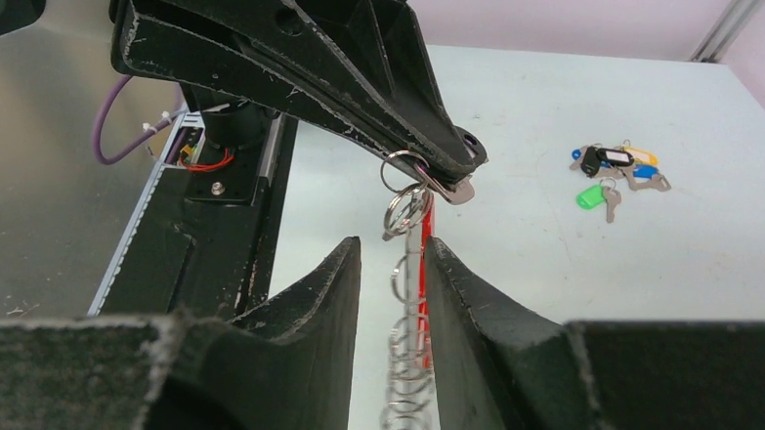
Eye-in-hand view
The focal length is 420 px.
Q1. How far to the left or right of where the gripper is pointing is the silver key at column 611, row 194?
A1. Right: 0.263 meters.

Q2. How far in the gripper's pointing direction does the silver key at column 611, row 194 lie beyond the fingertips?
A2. 0.242 meters.

